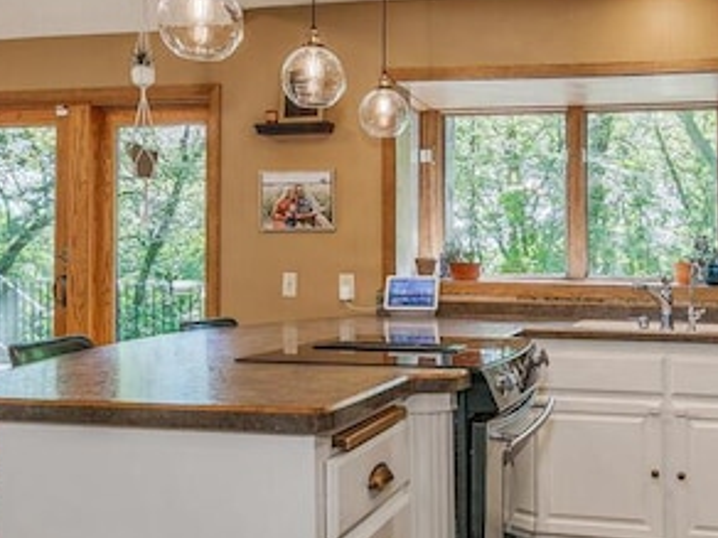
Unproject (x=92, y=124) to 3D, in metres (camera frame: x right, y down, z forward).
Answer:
(-1.41, -0.78, 4.81)

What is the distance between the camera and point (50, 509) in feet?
5.18

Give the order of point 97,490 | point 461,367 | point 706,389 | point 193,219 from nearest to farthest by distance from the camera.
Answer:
point 97,490 → point 461,367 → point 706,389 → point 193,219

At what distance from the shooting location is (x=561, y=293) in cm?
389

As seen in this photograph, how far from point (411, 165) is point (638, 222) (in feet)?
3.81

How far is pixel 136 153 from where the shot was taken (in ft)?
14.7

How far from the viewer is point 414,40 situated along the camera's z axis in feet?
13.0

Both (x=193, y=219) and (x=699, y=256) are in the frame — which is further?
(x=193, y=219)

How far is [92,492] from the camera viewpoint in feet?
5.10

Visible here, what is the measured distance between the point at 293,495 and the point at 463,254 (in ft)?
9.39

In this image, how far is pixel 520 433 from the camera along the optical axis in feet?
7.05

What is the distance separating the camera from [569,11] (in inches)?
147

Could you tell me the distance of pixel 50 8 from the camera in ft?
15.1

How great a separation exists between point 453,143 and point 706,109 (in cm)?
128

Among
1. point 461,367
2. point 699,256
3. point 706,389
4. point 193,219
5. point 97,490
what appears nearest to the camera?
point 97,490

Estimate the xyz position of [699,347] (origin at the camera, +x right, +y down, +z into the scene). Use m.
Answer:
(1.28, 0.30, 3.04)

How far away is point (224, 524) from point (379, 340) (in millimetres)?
1187

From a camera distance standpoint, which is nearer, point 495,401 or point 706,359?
point 495,401

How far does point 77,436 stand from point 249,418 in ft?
1.10

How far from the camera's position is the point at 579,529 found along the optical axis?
3.18 m

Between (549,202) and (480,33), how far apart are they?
0.90 m

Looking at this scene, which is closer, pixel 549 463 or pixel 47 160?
pixel 549 463

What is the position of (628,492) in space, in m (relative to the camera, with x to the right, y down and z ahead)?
(1.03, 0.86, 3.12)
